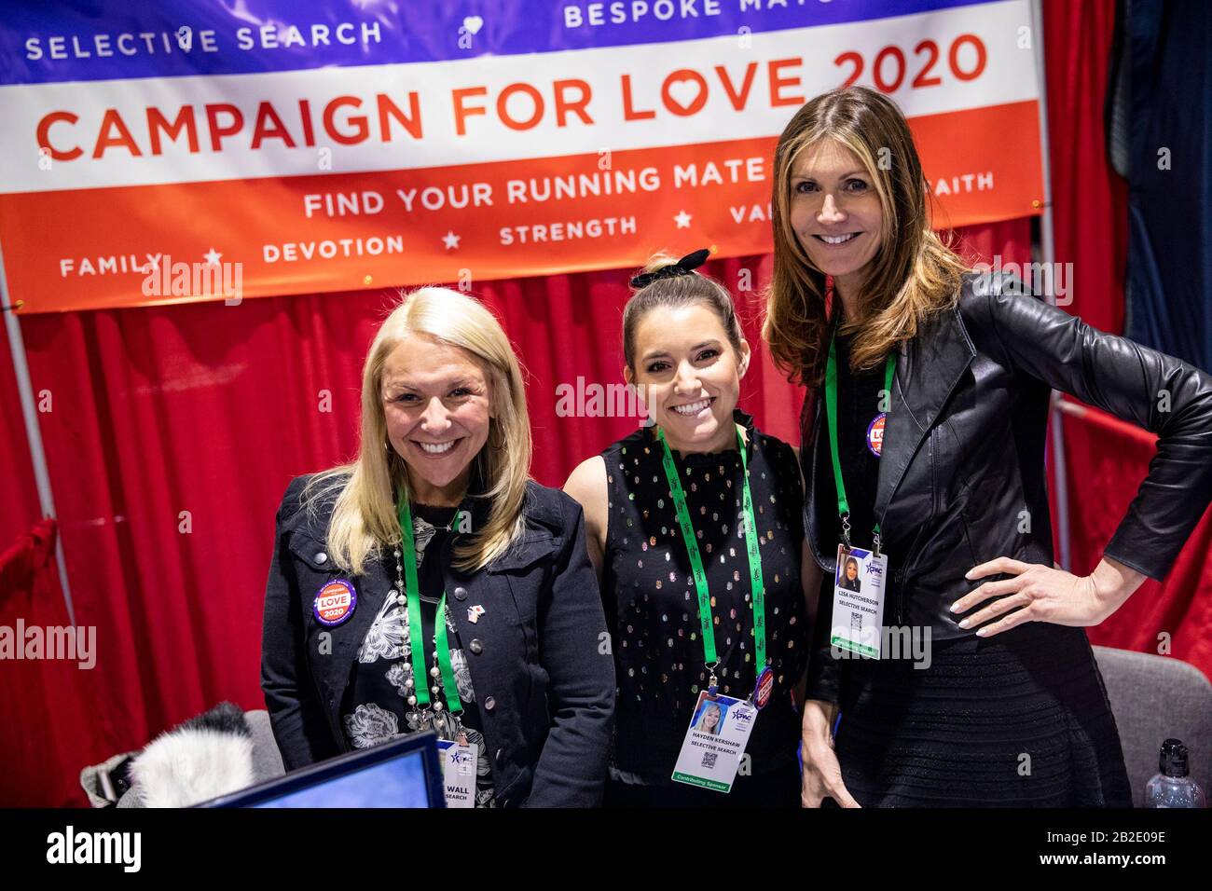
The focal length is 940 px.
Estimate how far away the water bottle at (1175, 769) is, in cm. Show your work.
Opposite edges: (1175, 738), (1175, 808)
Actual size: about 16.1 cm
Size in pixels = 808 - 738 = 70 px
Distance = focal length * actual size / size in pixels = 940 * 16.1 / 70 = 216.2 cm
